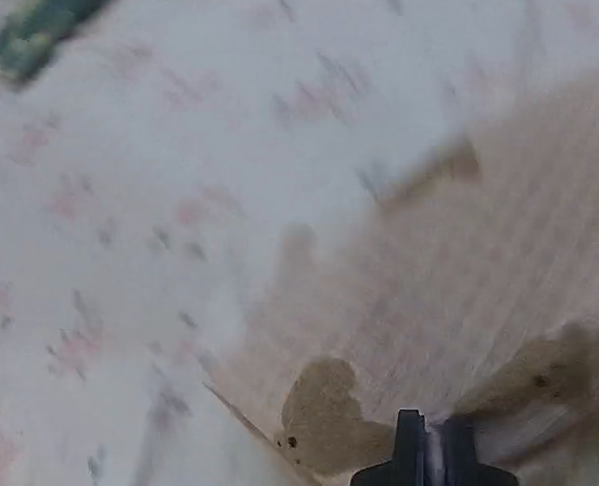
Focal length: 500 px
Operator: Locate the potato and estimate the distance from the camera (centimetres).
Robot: Can't see any potato
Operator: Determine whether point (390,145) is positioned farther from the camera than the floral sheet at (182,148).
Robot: No
